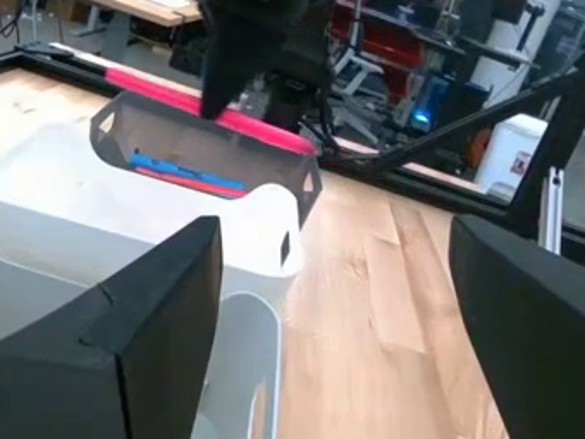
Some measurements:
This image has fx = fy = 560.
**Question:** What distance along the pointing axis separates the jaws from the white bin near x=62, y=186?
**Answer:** That'd be 10.4 inches.

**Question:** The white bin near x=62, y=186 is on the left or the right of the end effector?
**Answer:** I'm going with left.

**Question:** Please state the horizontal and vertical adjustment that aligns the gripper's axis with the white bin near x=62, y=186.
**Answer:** Move 6.8 inches left and 4.1 inches down.

